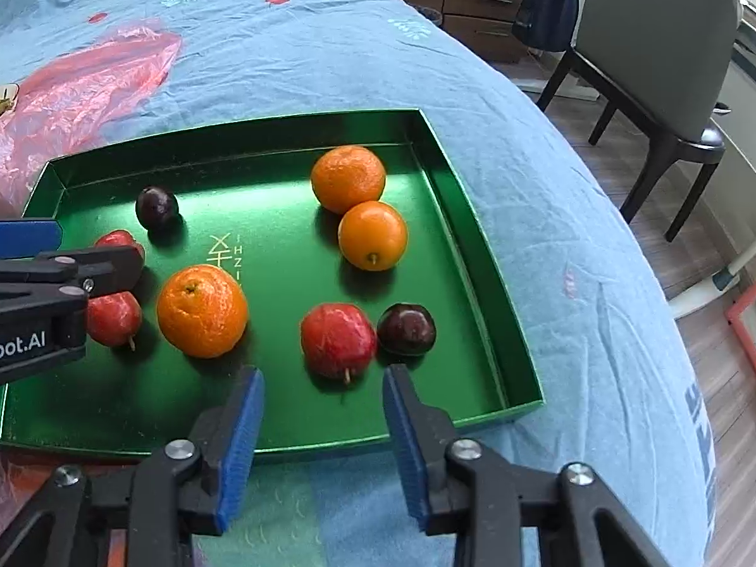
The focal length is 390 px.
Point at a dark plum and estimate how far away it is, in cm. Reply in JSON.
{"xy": [407, 330], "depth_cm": 17.7}
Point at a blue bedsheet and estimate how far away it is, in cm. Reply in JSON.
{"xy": [239, 9], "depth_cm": 49.2}
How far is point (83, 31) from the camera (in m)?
0.500
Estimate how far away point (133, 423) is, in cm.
17.0
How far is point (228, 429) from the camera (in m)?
0.084
